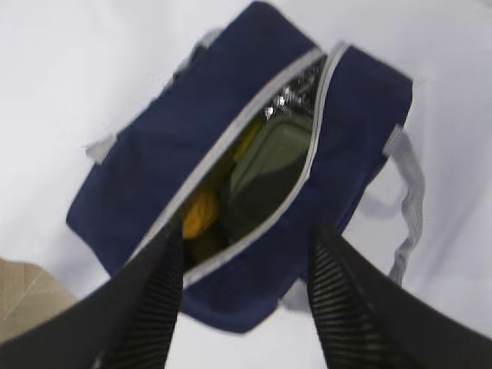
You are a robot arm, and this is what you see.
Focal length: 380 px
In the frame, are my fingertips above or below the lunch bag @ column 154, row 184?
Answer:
below
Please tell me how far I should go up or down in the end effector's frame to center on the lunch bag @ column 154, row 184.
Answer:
down 0.034 m
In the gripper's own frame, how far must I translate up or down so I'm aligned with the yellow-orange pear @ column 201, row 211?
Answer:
down 0.101 m
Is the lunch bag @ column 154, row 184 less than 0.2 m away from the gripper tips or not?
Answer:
yes
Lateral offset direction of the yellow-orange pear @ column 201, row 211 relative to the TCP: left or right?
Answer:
left
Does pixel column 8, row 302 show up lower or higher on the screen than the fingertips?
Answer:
lower
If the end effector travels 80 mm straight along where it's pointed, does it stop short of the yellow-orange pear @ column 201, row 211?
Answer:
yes
